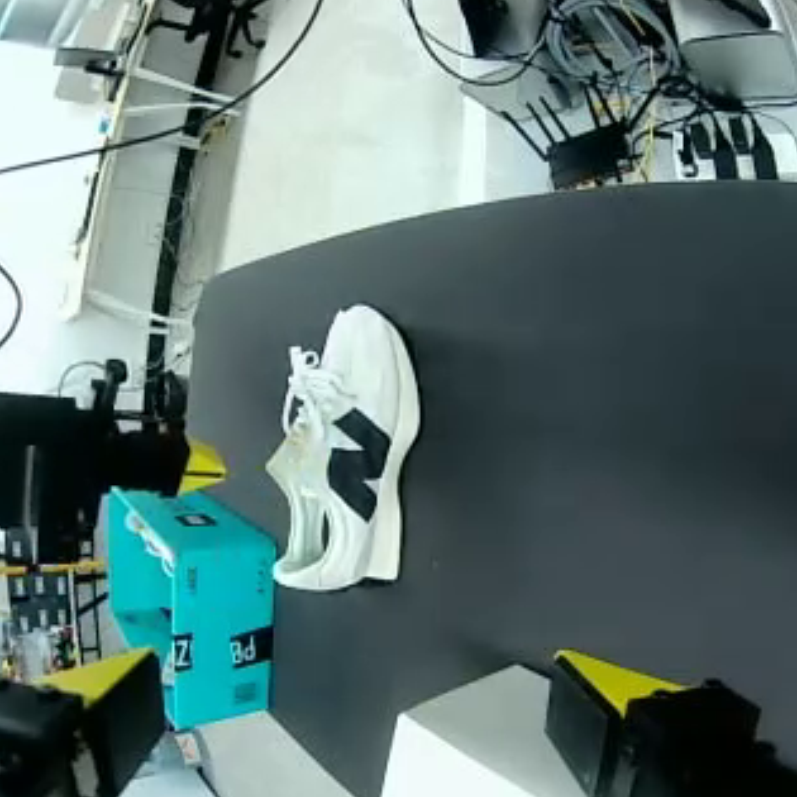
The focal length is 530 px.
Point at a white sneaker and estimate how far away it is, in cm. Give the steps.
Location: (350, 421)
Endpoints: (322, 589), (363, 306)
Apparent size = √((363 - 322)² + (589 - 306)²) = 286 px
Actual size ≈ 28.4 cm
Distance from the camera = focal length · actual size / apparent size = 530 · 28.4 / 286 = 52.6 cm
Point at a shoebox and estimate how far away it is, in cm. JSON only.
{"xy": [193, 568], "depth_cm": 65.7}
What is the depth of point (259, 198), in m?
2.417
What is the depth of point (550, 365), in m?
0.401
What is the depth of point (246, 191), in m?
2.534
